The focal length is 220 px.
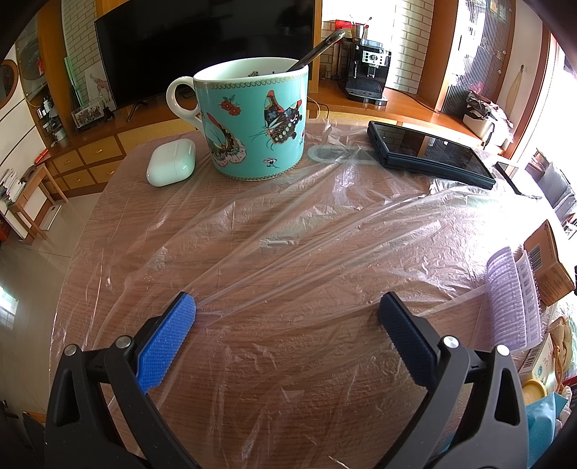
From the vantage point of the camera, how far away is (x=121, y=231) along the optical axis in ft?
0.451

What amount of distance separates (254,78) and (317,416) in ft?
0.588

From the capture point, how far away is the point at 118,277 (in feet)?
0.380

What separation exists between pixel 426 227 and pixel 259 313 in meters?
0.131

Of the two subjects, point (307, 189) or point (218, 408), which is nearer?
point (218, 408)

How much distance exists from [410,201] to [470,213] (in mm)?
72

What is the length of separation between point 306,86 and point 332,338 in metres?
0.159

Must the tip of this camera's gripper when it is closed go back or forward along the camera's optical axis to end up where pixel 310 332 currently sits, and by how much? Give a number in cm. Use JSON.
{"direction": "back", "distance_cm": 2.7}

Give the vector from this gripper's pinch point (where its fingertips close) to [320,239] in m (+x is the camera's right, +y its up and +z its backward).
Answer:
(0.021, 0.033, -0.004)

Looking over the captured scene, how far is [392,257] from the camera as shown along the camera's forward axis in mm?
127

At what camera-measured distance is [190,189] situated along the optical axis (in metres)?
0.161

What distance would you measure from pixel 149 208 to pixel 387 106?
1226 mm

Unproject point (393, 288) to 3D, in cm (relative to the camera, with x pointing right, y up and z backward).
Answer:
(6.3, -3.1, -11.6)

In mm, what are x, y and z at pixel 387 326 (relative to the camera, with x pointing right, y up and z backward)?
(50, -45, -96)

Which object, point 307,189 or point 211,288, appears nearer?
point 211,288

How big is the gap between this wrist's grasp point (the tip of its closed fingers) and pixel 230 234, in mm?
50

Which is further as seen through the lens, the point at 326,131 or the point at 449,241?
the point at 326,131

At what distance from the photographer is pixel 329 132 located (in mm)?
207

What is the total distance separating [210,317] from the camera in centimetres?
10.6

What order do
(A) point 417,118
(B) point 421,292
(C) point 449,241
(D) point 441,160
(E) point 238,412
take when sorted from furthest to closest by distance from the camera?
(A) point 417,118 → (D) point 441,160 → (C) point 449,241 → (B) point 421,292 → (E) point 238,412

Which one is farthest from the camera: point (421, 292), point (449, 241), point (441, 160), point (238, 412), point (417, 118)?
point (417, 118)

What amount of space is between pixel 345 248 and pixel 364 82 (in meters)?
1.162

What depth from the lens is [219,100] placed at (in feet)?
0.370

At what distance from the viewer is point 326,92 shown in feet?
3.308

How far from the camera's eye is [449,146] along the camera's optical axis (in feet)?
0.629

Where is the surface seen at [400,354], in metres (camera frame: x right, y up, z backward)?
(0.050, -0.052, -0.078)

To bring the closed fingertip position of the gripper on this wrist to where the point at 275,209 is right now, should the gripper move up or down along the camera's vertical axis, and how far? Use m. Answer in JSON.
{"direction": "up", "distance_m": 0.052}
